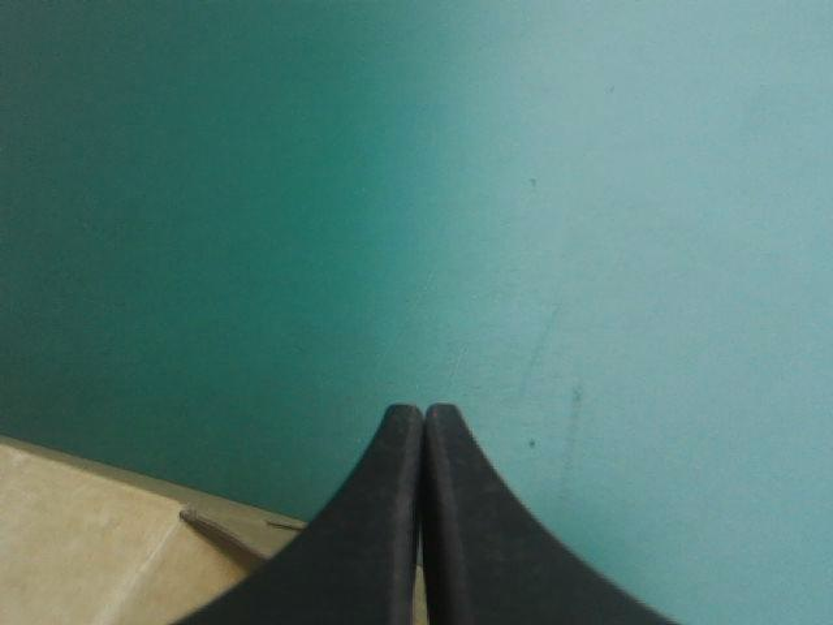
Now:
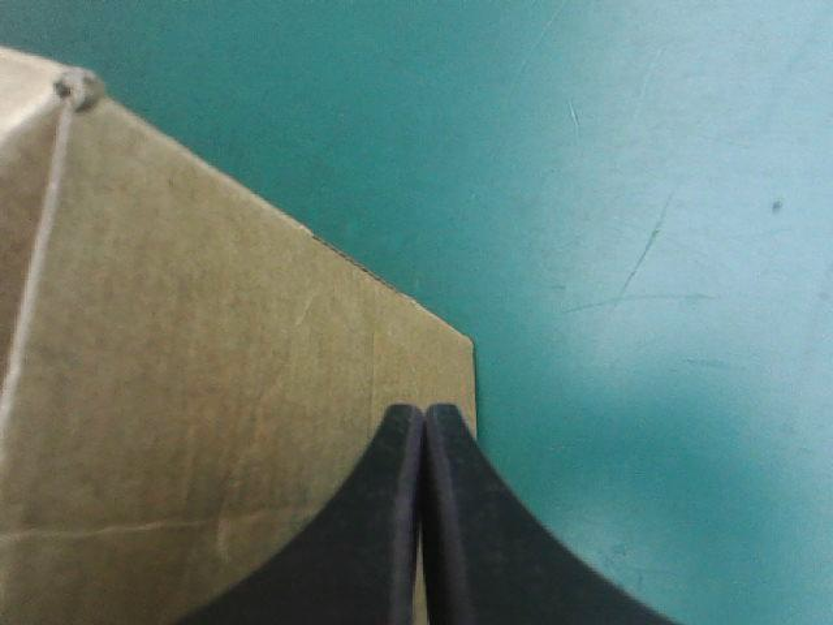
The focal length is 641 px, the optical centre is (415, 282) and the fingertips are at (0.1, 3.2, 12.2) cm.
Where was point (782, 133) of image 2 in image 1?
[530, 402]
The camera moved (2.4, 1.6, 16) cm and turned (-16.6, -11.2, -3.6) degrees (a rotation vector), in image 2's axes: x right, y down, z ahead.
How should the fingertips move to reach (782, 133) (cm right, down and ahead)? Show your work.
In image 1: (530, 402)
Lens distortion: small
Without the rotation = (530, 402) rotated by (16.6, 11.2, 3.6) degrees = (662, 227)
Shift in x = 662 - 782 = -120 px
Pixels from centre = 662 - 415 = 247 px
Depth = (focal length * move right - pixels from centre * move ahead) / shift = (641 * 2.4 - 247 * 16) / (-120) = (1538.4 - 3952) / (-120) = -2413.6 / (-120) = 20.1 cm
Right of the camera = (x - centre x) * depth / focal length = (782 - 415) * 20.1 / 641 = 11.5 cm
Down from the camera = (y - centre y) * depth / focal length = (133 - 282) * 20.1 / 641 = -4.7 cm
From the fingertips = (right, down, depth) - fingertips = (11.5, -4.7, 20.1) - (0.1, 3.2, 12.2) = (11.4, -7.9, 7.9) cm
Between the fingers? no
